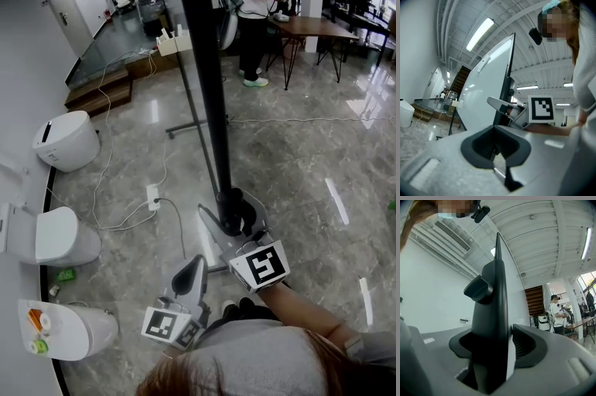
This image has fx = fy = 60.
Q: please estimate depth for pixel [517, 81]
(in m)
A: 2.91 meters.
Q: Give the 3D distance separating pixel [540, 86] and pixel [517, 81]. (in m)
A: 1.23 meters.
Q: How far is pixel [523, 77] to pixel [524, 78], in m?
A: 0.07 meters.
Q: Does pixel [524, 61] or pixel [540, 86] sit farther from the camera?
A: Pixel [540, 86].
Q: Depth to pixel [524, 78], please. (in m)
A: 2.54 meters.
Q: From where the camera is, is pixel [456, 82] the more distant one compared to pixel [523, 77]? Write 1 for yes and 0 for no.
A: 1
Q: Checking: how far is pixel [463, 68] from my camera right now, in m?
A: 2.44 meters.
